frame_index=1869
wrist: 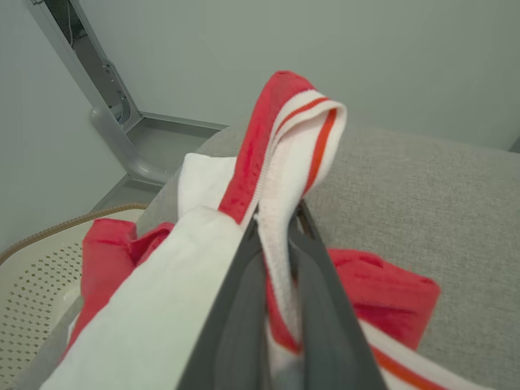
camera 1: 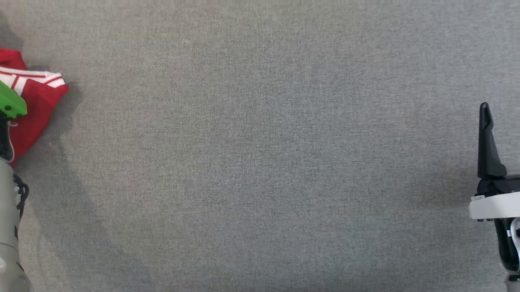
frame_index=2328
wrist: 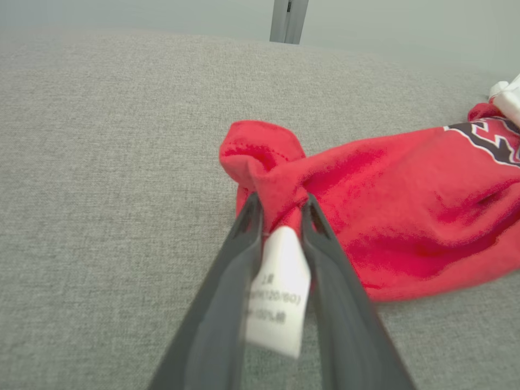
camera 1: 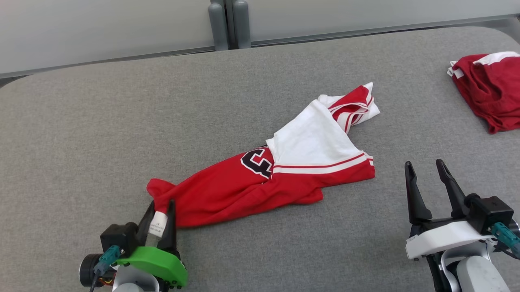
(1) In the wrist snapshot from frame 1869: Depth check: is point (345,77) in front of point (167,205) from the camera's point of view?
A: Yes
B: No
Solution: B
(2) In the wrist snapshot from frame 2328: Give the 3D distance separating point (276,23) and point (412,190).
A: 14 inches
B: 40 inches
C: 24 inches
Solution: C
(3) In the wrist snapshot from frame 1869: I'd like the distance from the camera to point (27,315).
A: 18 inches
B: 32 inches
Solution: A
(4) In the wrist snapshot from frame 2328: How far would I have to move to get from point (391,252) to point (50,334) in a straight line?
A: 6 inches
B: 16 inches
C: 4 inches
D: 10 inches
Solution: A
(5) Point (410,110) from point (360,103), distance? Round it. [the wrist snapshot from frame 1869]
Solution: 4 inches
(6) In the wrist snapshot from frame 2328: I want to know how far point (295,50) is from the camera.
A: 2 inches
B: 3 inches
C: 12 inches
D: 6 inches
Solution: C
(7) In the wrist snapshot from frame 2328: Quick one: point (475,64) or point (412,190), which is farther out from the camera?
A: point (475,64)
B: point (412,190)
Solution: A
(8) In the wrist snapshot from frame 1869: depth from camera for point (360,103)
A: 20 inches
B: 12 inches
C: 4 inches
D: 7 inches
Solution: A
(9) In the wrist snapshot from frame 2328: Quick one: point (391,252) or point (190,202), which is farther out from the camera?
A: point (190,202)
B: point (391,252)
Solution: A
